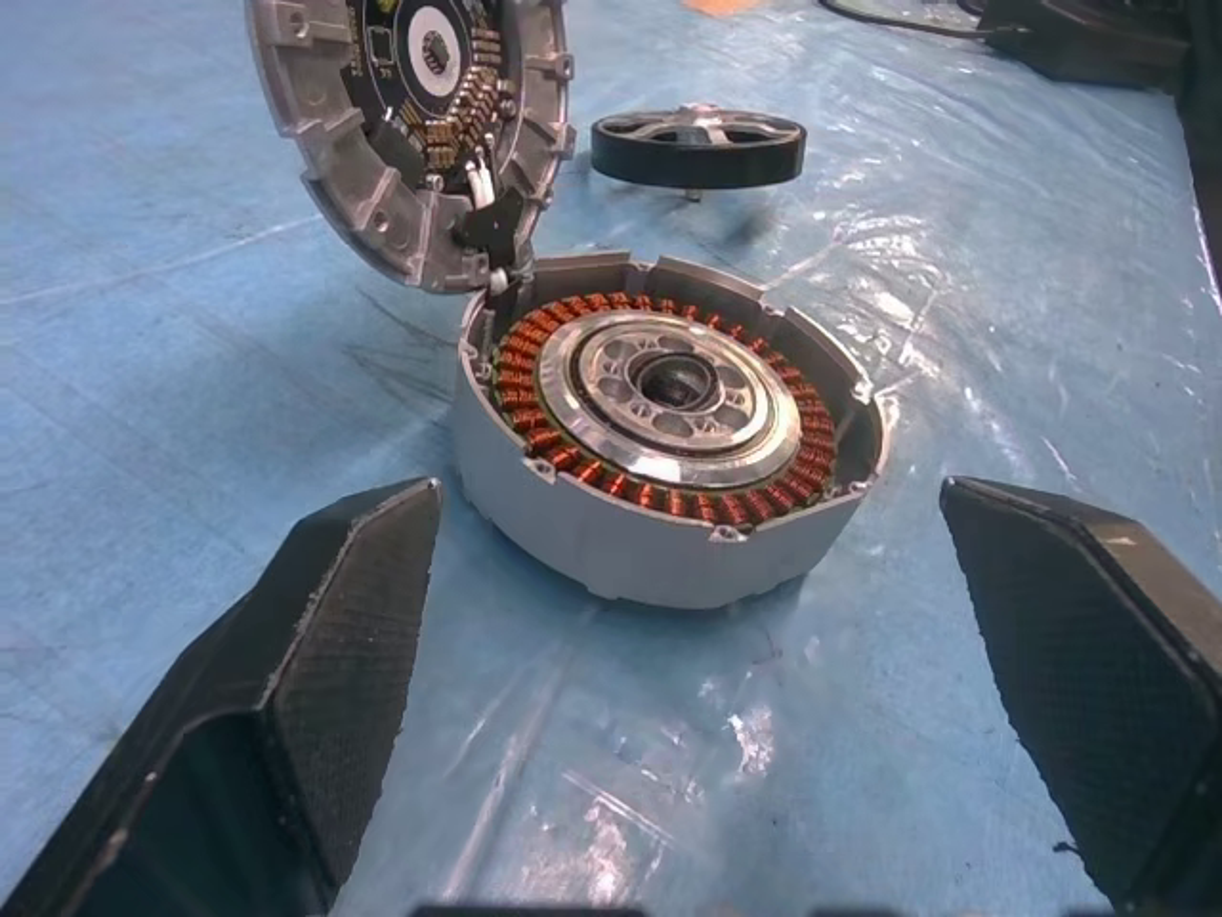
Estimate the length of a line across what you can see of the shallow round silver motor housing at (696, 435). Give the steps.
Physical size ≈ 8.5 cm
Endpoints: (453, 411), (884, 454)
Size in the image = √((884 - 453)² + (454 - 411)²) = 433 px
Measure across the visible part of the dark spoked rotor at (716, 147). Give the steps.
Physical size ≈ 7.5 cm
Endpoints: (592, 147), (804, 147)
Size in the image = 804 - 592 = 212 px
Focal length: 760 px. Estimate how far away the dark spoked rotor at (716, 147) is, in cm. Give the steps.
Depth = focal length · physical size / size in the image = 760 · 7.5 / 212 = 26.9 cm
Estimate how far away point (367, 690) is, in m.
0.078
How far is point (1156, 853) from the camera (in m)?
0.065
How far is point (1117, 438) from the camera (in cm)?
25.4
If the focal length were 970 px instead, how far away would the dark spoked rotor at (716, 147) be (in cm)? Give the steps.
Depth = focal length · physical size / size in the image = 970 · 7.5 / 212 = 34.3 cm
